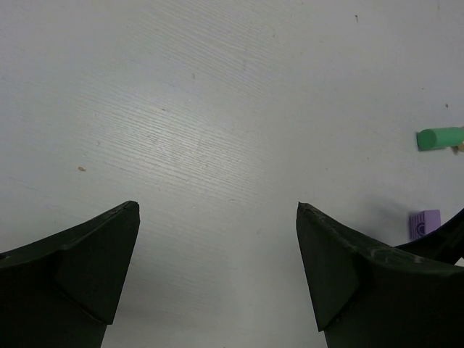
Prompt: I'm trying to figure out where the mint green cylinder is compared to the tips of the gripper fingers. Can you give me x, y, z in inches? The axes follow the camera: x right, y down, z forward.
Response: (11.8, -2.8, 9.9)

